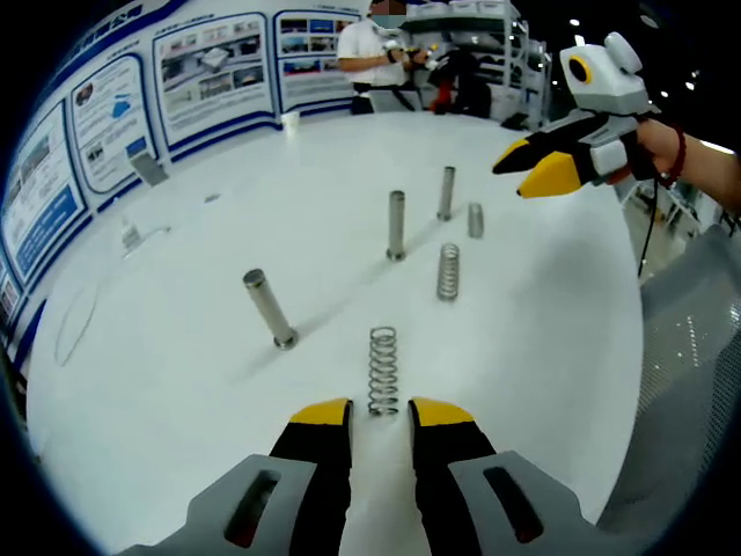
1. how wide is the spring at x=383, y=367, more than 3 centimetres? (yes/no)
No
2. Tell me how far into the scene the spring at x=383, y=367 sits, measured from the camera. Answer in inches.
5.4
